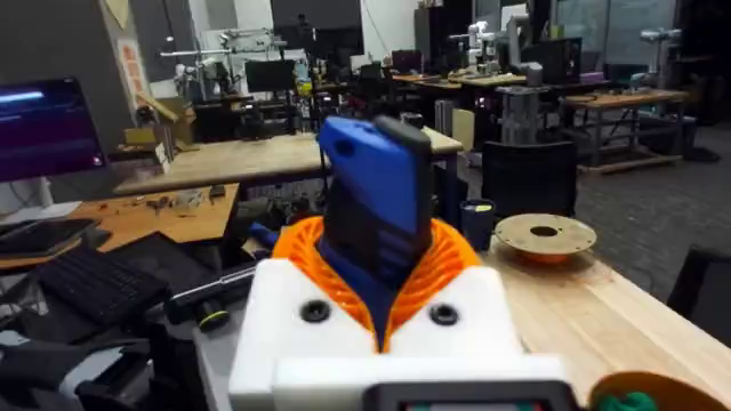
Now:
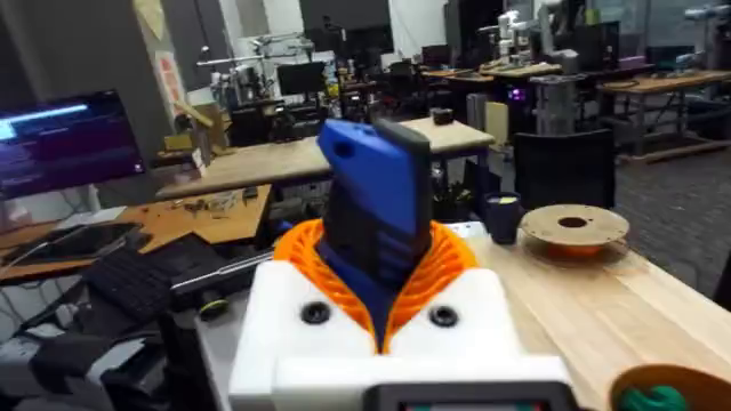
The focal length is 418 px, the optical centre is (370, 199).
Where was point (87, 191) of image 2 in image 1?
[38, 184]
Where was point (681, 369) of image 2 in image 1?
[653, 376]
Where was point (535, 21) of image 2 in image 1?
[502, 32]
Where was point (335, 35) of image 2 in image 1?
[306, 34]
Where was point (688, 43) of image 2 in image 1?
[642, 63]
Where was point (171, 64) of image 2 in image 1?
[134, 54]
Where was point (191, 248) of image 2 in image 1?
[157, 248]
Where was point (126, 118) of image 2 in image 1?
[85, 108]
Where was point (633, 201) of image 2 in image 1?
[589, 210]
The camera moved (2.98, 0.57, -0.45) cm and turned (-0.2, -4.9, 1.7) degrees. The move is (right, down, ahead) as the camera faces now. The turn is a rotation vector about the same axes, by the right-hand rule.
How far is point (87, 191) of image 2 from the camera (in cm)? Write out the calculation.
Match in image 1: (38, 184)
Lens distortion: small
Corrected for the turn = (38, 184) rotated by (0.2, 4.9, -1.7) degrees = (92, 192)
Shift in x = 92 − 87 = 5 px, too small to triangulate
Depth ≈ 195.0 cm
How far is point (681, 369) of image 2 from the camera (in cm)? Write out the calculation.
Match in image 1: (653, 376)
Lens distortion: small
Corrected for the turn = (653, 376) rotated by (0.2, 4.9, -1.7) degrees = (714, 376)
Shift in x = 714 − 681 = 33 px
Pixels from centre = 714 − 370 = 344 px
Depth = (focal length × move right − pixels from centre × move ahead) / shift = (418 × 2.98 − 344 × (-0.45)) / 33 = (1245.64 − (-154.8)) / 33 = 1400.44 / 33 = 42.4 cm
